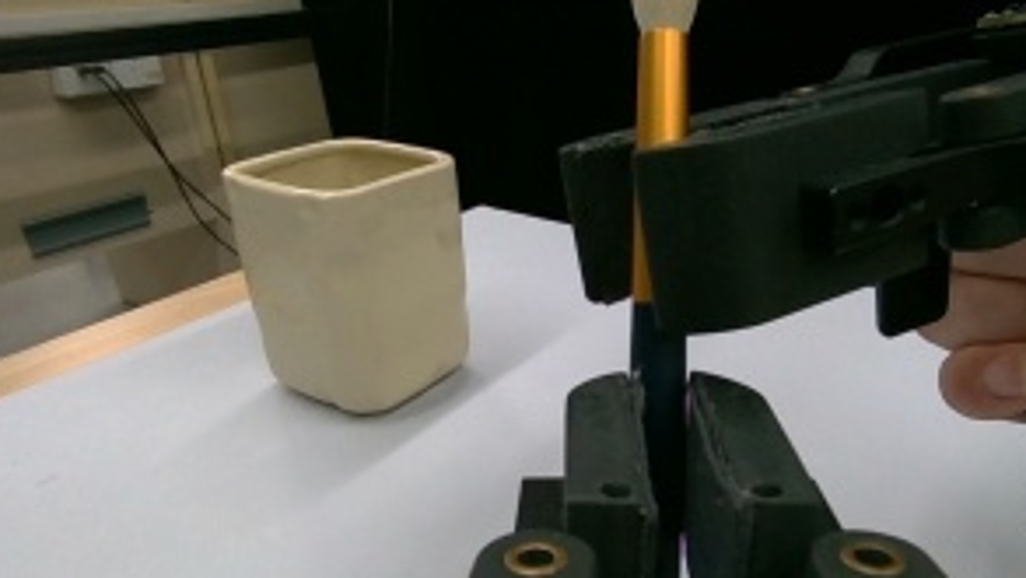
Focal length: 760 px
Q1. the cup how wide
Use mm.
A1. About 97 mm across.

Q2. Where along the depth axis is the cup, counting from the camera, in mm?
A2. Somewhere near 300 mm.

Q3. How far do you reckon the makeup brush at (660, 71) is from the cup at (348, 215), in mm?
A3. ~225 mm

